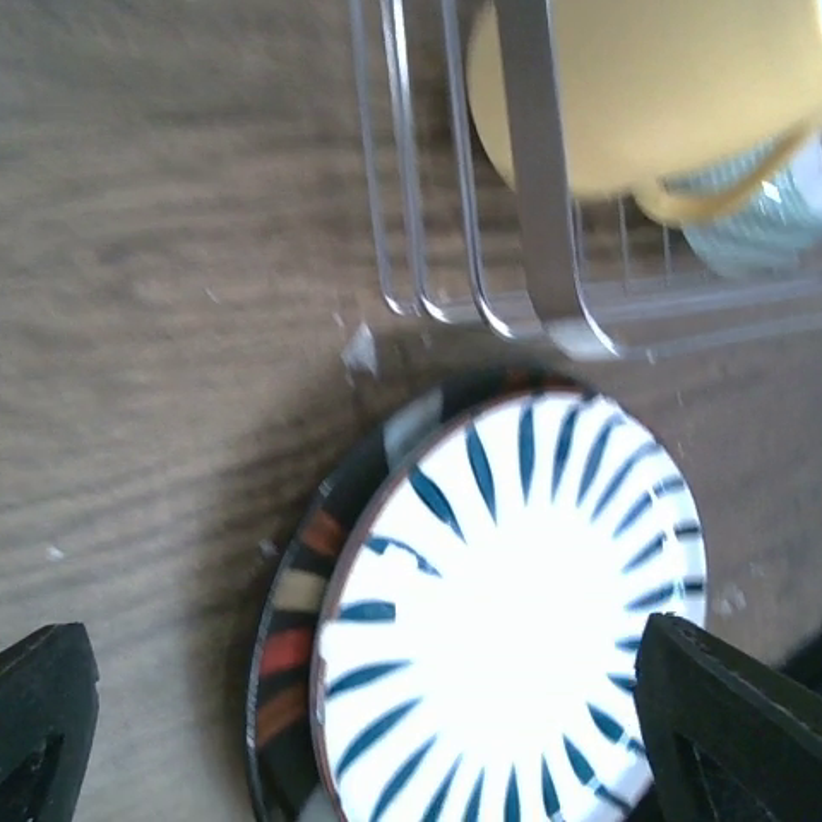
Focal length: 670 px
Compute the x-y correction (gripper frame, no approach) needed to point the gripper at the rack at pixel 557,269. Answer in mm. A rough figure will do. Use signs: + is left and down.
[-41, -40]
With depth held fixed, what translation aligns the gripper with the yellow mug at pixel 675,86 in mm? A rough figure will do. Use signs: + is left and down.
[-86, -77]
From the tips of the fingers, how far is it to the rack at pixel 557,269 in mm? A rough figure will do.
92
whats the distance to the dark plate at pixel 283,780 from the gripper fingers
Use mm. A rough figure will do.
142
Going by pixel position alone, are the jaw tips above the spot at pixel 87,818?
yes
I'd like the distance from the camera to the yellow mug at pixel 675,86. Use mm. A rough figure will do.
184
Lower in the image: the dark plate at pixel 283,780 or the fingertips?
the dark plate at pixel 283,780
